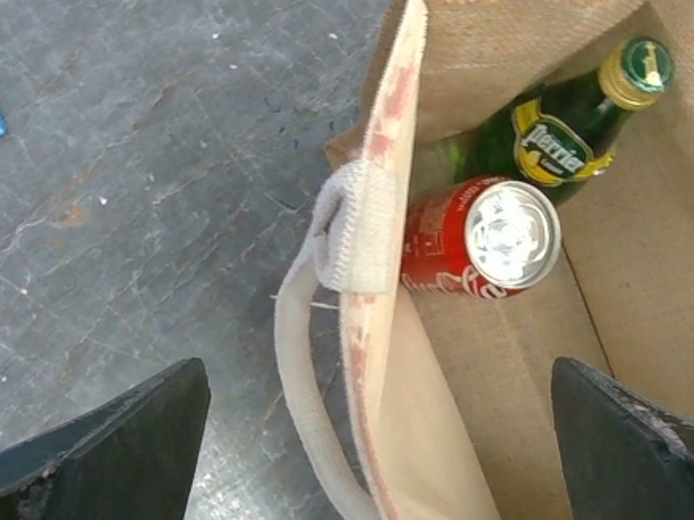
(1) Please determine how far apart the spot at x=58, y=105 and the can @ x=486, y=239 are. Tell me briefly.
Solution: roughly 286 millimeters
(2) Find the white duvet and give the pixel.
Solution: I can't tell, because I don't see any white duvet.
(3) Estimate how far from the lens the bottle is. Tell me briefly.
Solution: About 295 millimeters from the camera.
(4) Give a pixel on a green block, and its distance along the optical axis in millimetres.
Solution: The camera can't see the green block from here.
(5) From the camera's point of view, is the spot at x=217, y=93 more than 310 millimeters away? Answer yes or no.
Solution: Yes.
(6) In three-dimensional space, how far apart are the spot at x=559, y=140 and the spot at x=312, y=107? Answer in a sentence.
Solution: I get 184 millimeters.
